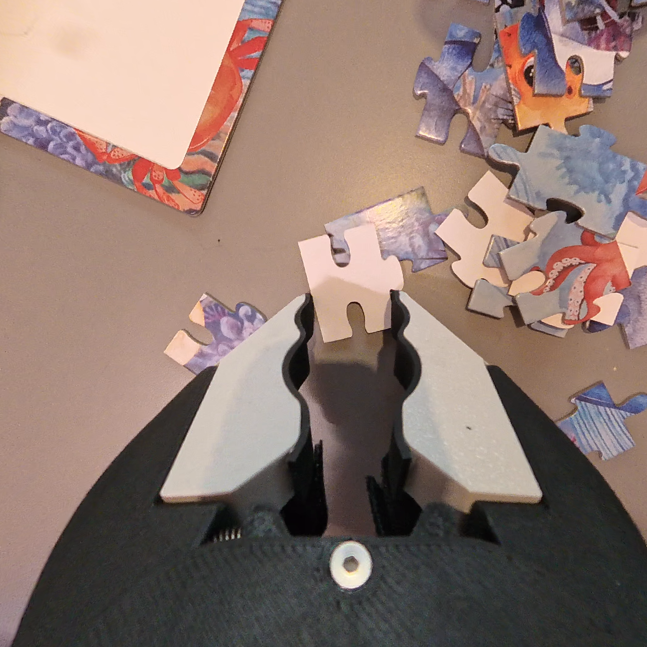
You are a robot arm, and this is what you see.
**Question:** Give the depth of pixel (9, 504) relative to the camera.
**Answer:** 17.8 cm

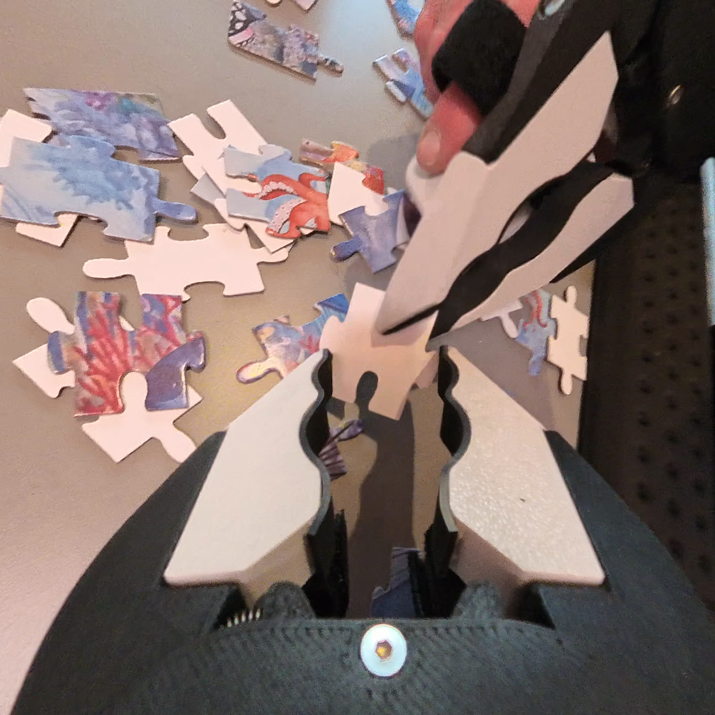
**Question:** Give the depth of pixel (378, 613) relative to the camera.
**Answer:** 13.9 cm

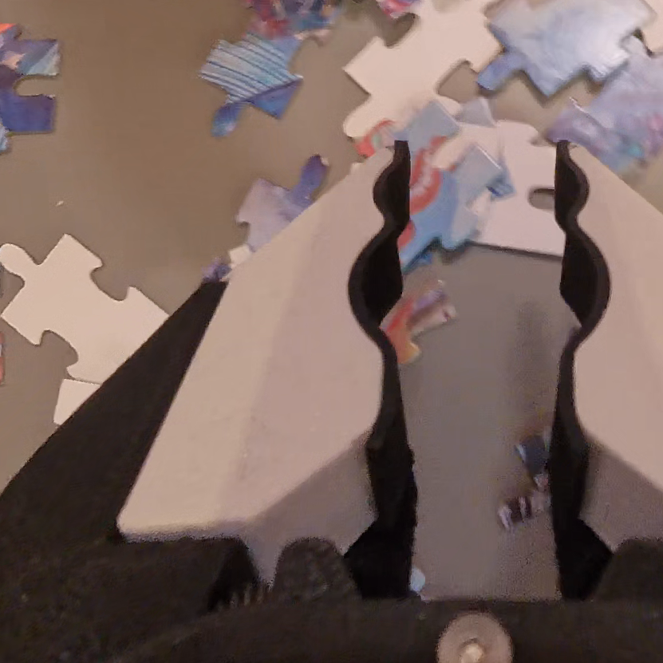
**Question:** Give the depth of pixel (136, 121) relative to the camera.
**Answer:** 23.7 cm

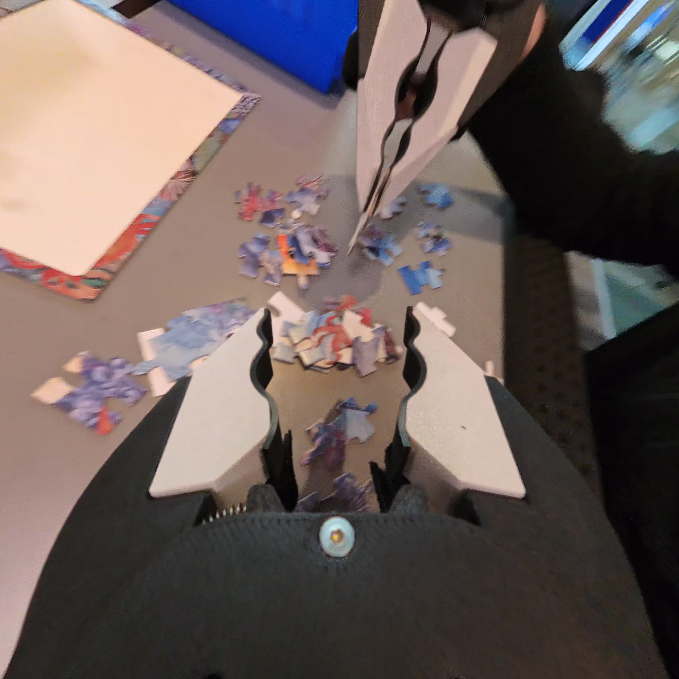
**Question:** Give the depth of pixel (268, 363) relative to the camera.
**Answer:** 10.6 cm

